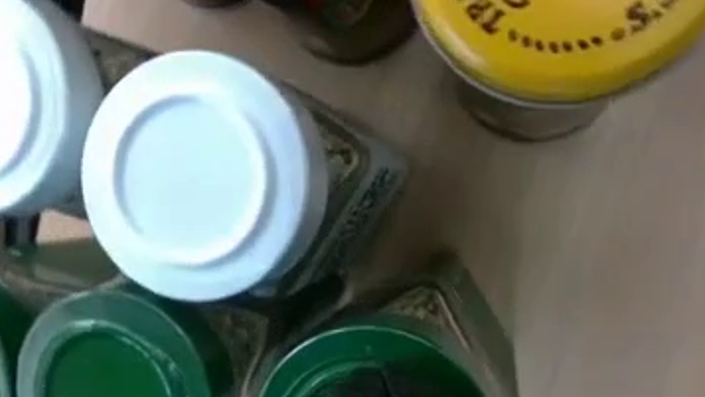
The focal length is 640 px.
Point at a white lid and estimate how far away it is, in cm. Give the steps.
Location: (204, 160)
Opposite edges: (140, 284), (264, 77)
Apparent size = √((264 − 140)² + (284 − 77)²) = 241 px
Physical size ≈ 3.9 cm
Distance from the camera = focal length × physical size / apparent size = 640 × 3.9 / 241 = 10.4 cm
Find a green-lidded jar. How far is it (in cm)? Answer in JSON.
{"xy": [419, 326], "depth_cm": 11.8}
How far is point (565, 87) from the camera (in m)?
0.090
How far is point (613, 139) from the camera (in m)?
0.223
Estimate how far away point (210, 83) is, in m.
0.098
